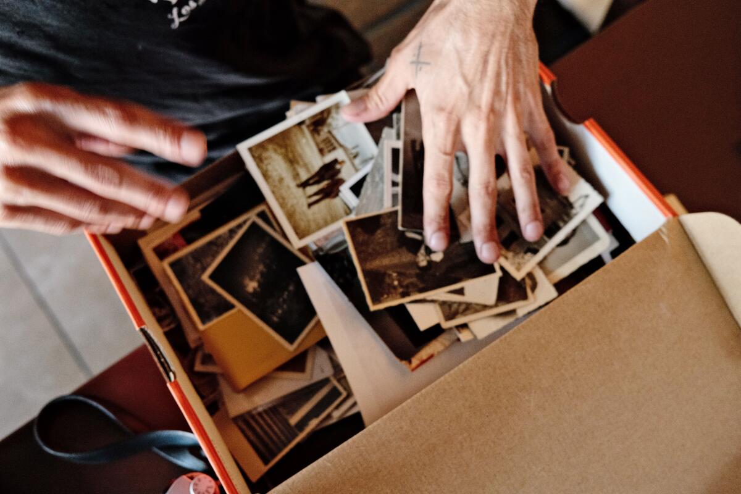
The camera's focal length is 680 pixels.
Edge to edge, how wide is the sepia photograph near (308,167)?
Roughly 7.4 centimetres
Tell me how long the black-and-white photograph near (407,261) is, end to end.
Roughly 9.4 centimetres
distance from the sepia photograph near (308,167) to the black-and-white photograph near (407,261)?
Roughly 9.7 centimetres
